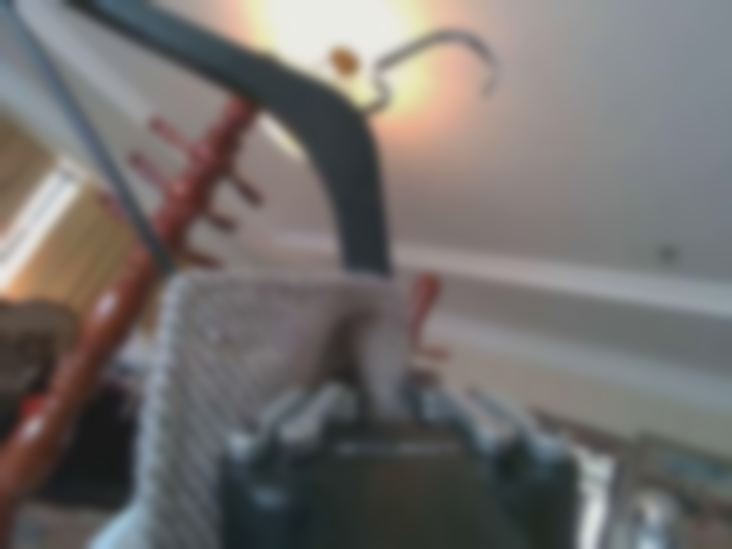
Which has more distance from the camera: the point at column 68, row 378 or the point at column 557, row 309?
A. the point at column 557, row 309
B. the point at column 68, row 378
A. the point at column 557, row 309

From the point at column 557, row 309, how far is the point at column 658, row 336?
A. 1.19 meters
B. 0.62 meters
B. 0.62 meters

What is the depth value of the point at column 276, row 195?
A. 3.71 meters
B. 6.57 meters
A. 3.71 meters

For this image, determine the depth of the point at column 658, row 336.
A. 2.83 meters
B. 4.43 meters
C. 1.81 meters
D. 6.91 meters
A. 2.83 meters

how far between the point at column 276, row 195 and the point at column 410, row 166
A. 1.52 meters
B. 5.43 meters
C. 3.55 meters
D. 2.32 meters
A. 1.52 meters

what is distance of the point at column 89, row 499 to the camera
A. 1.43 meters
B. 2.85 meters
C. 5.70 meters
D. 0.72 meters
B. 2.85 meters

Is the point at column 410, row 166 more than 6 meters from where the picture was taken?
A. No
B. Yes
A. No

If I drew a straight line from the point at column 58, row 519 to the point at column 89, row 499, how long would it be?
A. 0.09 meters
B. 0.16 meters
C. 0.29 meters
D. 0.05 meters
C. 0.29 meters

